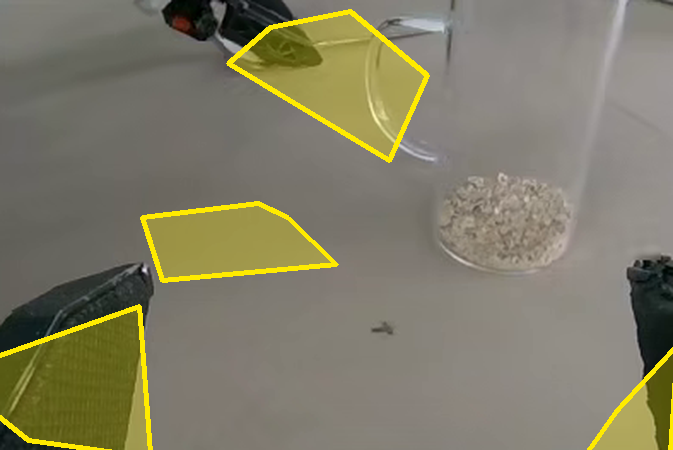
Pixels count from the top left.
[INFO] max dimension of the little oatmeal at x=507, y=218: 5 cm
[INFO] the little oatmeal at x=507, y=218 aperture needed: 4 cm
